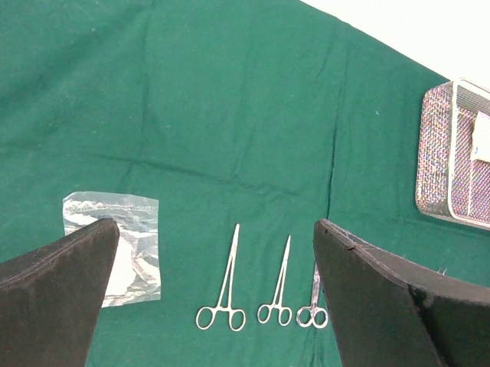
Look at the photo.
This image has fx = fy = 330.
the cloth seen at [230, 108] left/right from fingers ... Right 1 centimeter
